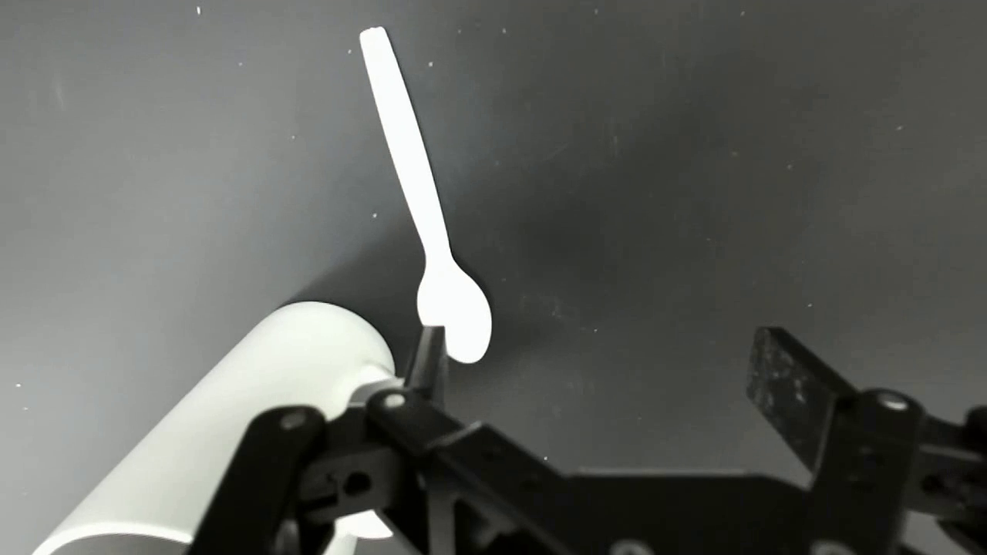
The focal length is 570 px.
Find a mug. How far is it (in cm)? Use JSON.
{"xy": [261, 379], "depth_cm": 19.7}
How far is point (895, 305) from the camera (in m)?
0.241
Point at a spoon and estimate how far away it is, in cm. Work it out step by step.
Location: (412, 173)
Endpoints: (371, 90), (473, 362)
Span in the image = sqrt((473 - 371)^2 + (362 - 90)^2) = 290 px
Physical span ≈ 12.6 cm
Distance from the camera = focal length * physical span / span in the image = 570 * 12.6 / 290 = 24.8 cm
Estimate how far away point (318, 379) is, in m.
0.205
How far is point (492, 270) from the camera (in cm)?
24.5
